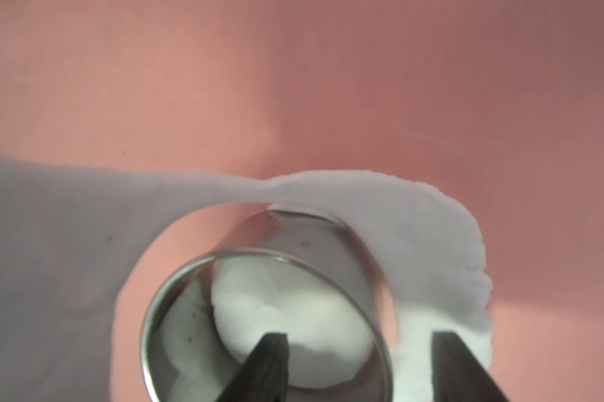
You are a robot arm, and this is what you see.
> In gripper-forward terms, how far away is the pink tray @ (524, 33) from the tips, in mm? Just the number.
56
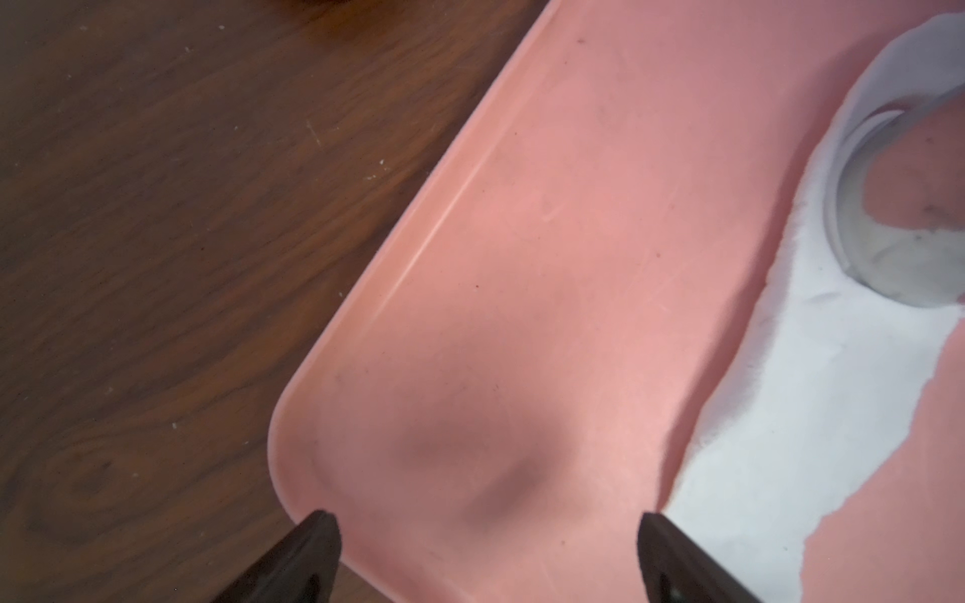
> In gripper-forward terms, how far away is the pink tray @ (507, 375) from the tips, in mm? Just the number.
42
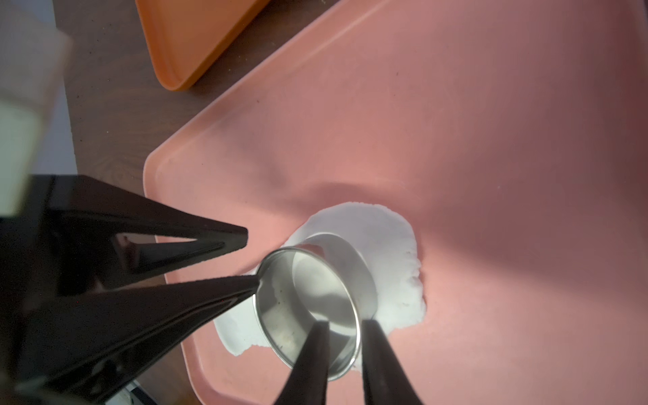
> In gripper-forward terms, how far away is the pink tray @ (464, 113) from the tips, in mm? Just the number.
66
